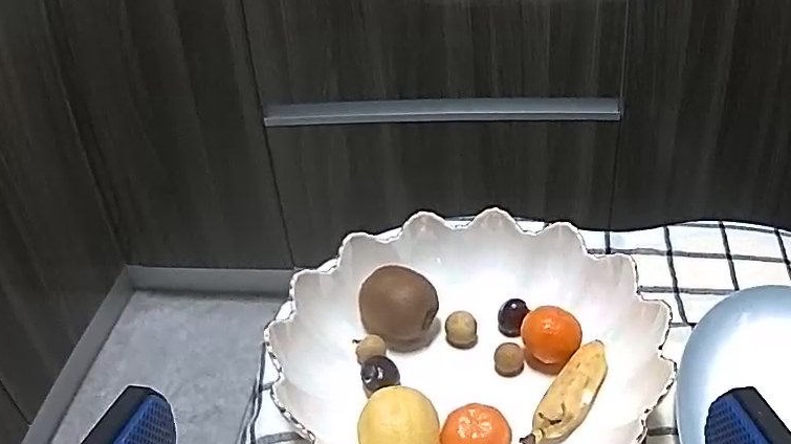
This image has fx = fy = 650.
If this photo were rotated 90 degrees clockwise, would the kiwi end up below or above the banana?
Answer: above
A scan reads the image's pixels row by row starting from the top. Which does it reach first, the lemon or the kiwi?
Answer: the kiwi
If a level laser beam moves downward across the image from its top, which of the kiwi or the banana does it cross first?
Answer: the kiwi
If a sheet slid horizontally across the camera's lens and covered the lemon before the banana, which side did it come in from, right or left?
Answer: left
